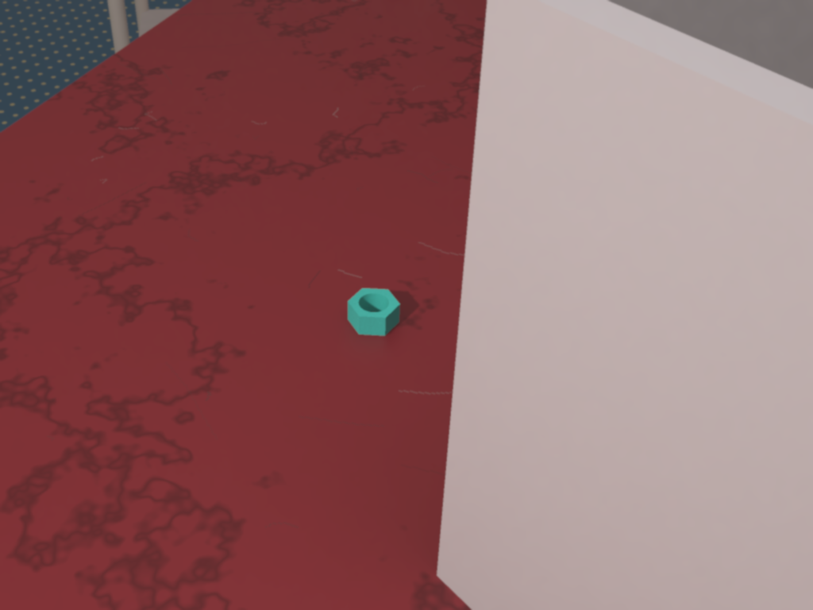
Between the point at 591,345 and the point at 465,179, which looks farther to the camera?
the point at 465,179

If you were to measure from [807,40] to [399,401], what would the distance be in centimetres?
16.5

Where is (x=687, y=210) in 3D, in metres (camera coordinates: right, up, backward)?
(0.046, 0.015, -0.171)

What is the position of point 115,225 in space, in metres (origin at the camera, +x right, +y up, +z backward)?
(-0.116, 0.032, -0.418)

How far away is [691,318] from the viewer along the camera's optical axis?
180 mm

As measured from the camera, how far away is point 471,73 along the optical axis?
0.534 m

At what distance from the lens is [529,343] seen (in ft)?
0.716

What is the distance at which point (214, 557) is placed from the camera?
294 millimetres

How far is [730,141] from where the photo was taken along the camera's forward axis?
160mm

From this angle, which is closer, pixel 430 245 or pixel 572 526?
pixel 572 526

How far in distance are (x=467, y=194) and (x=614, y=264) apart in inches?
10.21

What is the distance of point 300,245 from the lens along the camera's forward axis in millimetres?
412

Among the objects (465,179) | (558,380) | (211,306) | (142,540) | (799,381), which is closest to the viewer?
(799,381)

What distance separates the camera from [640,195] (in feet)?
0.585

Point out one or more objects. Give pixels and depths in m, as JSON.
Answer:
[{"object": "nut", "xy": [373, 311], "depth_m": 0.382}]

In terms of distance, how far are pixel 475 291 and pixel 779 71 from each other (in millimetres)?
97

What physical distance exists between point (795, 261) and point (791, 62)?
116 mm

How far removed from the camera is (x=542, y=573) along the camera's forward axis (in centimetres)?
24.9
